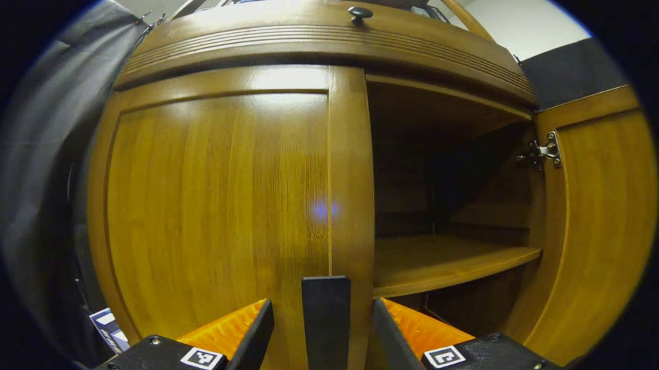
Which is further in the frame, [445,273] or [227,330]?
[445,273]

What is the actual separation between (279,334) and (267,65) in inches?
9.82

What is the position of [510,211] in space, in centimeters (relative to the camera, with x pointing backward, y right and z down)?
(-26.5, 28.3, 4.0)

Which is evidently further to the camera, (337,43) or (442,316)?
(442,316)

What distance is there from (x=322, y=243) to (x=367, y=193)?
0.167ft

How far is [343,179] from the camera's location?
0.157 m

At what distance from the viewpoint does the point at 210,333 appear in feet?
0.266

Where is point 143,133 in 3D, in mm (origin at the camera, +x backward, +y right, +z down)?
(-139, -158, -54)

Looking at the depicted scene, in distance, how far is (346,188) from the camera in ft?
0.512

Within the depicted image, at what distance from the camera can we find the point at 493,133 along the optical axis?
0.978 feet

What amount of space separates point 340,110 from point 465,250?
28.1cm

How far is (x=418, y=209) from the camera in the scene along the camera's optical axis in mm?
530

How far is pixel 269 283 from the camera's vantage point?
142mm

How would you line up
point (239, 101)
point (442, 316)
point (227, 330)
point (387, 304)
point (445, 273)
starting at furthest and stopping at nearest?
point (442, 316) → point (445, 273) → point (239, 101) → point (387, 304) → point (227, 330)

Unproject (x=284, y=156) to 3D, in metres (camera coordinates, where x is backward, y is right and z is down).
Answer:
(-0.154, -0.031, -0.023)

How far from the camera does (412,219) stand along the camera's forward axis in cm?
52.8

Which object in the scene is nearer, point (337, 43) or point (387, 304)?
point (387, 304)

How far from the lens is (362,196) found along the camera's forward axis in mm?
157

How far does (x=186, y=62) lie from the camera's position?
0.484 feet

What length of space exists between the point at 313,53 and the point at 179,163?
150 mm

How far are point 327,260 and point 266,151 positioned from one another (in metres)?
0.097

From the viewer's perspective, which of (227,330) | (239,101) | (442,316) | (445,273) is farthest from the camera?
(442,316)

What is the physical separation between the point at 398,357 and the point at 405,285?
102 millimetres
